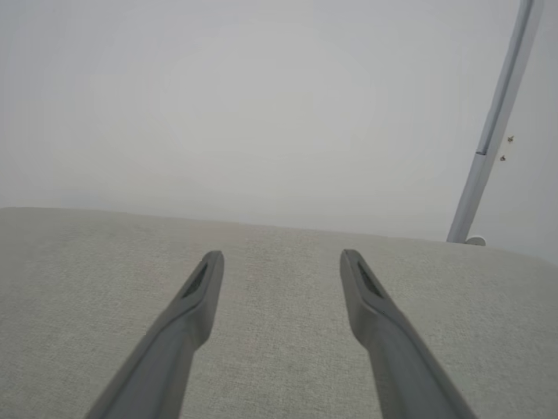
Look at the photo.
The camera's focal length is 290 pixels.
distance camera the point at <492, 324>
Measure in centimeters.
29.9 centimeters
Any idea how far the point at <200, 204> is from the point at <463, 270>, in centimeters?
50.2 centimeters
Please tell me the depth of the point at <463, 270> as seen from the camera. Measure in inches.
15.2 inches
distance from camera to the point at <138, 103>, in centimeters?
56.1 centimeters
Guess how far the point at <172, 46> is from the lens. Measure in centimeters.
50.9 centimeters
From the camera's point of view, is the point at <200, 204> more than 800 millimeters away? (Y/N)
N
